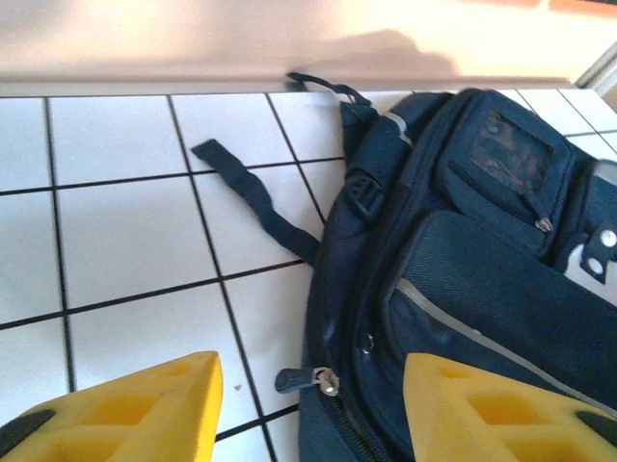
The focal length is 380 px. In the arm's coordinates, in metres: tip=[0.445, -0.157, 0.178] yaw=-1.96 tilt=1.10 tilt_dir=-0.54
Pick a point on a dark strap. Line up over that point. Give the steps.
Dark strap: at (238, 178)
Going straight down, the gripper lands at: (228, 446)
Error right in the picture: about -0.017 m (as if seen from straight overhead; perspective puts the point's pixel right of the landing spot)
Error up in the picture: about 0.203 m
Picture right, in the arm's axes = (cos(yaw), sin(yaw)) = (cos(-1.96), sin(-1.96)) = (-0.379, -0.925)
Picture up, in the arm's axes = (-sin(yaw), cos(yaw)) = (0.925, -0.379)
Move = error right * picture right + error up * picture up = -0.017 * (-0.379, -0.925) + 0.203 * (0.925, -0.379) = (0.194, -0.061) m
Goal = tip + move = (0.445, -0.157) + (0.194, -0.061) = (0.639, -0.218) m
Distance to move = sqrt(0.194^2 + (-0.061)^2) = 0.203 m
Lined up to begin with (within 0.02 m)? 0.203 >= 0.02, so no
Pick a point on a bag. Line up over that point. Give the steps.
Bag: at (468, 204)
Going straight down, the gripper lands at: (228, 446)
Error right in the picture: about 0.175 m
Error up in the picture: about 0.183 m
Picture right, in the arm's axes = (cos(yaw), sin(yaw)) = (cos(-1.96), sin(-1.96)) = (-0.379, -0.925)
Picture up, in the arm's axes = (-sin(yaw), cos(yaw)) = (0.925, -0.379)
Move = error right * picture right + error up * picture up = 0.175 * (-0.379, -0.925) + 0.183 * (0.925, -0.379) = (0.103, -0.231) m
Goal = tip + move = (0.445, -0.157) + (0.103, -0.231) = (0.548, -0.388) m
Distance to move = sqrt(0.103^2 + (-0.231)^2) = 0.253 m
Lined up to begin with (within 0.02 m)? 0.253 >= 0.02, so no
